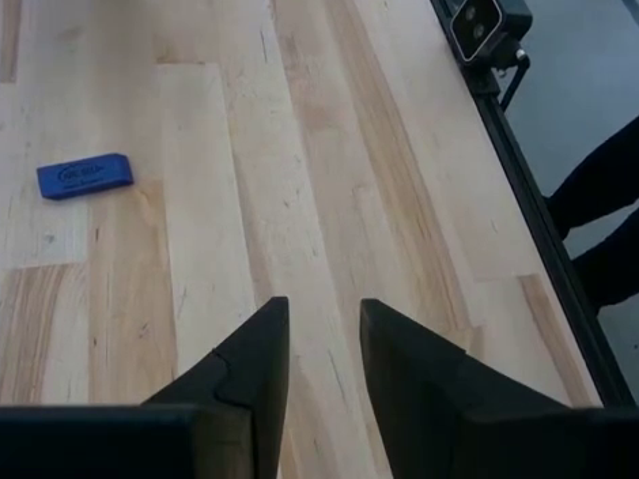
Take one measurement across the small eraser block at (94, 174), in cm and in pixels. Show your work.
Actual size ~ 4.9 cm
Endpoints: (40, 185), (130, 167)
Size in pixels = sqrt((130 - 40)**2 + (185 - 167)**2) = 92 px
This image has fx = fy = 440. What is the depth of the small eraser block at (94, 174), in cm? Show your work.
Depth = focal length * actual size / size in pixels = 440 * 4.9 / 92 = 23.4 cm
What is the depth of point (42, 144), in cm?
25.9
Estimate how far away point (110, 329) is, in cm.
22.2
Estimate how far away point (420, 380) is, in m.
0.069
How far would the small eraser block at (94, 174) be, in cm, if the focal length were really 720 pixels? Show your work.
Depth = focal length * actual size / size in pixels = 720 * 4.9 / 92 = 38.3 cm
